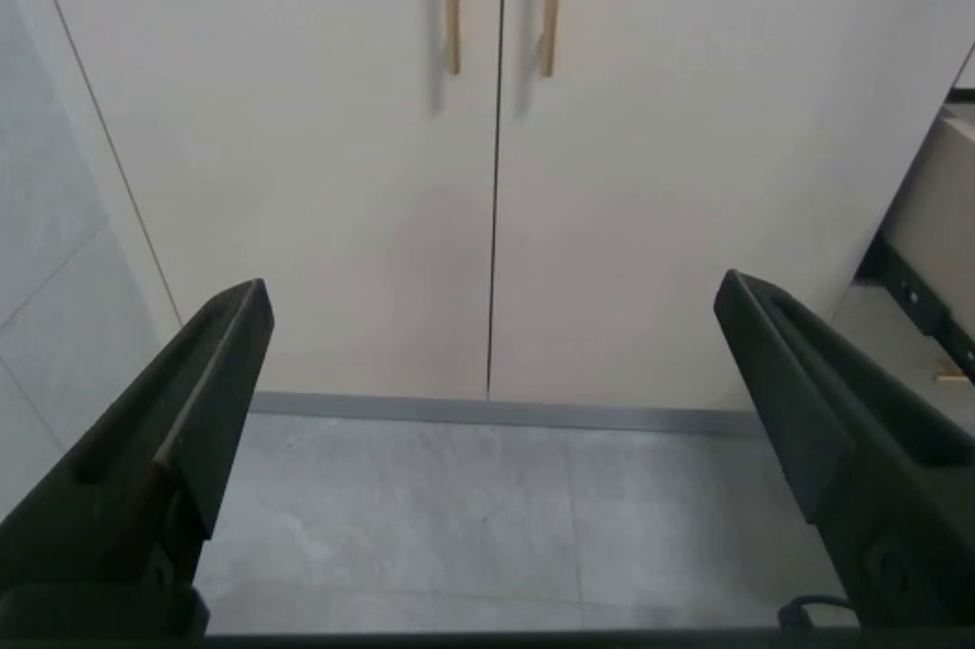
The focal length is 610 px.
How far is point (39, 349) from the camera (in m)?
0.59
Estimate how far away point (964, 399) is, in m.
0.82
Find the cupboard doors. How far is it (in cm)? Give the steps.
Location: (484, 167)
Opposite edges: (128, 190), (493, 190)
Size in the image = 493 - 128 = 365 px
Actual size ≈ 39.9 cm
Distance from the camera = focal length * actual size / size in the image = 610 * 39.9 / 365 = 66.7 cm
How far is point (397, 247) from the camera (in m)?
0.71
